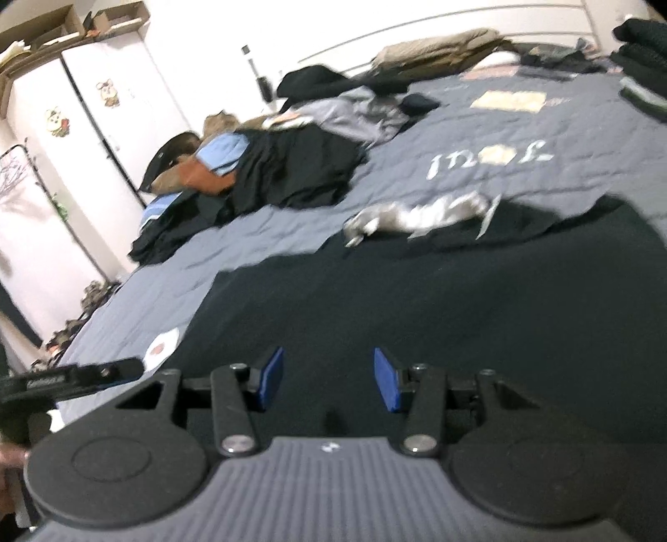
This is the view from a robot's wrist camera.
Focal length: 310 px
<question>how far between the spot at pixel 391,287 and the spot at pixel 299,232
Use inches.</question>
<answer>Approx. 9.4 inches.</answer>
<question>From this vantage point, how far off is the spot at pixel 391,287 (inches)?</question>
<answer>Approx. 9.1 inches.</answer>
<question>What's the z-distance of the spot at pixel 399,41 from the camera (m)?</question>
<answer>Approx. 1.254 meters.</answer>
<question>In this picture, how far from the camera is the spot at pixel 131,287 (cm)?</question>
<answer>Approx. 59.2 centimeters.</answer>
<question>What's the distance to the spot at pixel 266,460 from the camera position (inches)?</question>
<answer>Approx. 2.0 inches.</answer>
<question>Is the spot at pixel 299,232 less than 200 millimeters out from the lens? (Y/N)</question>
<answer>N.</answer>
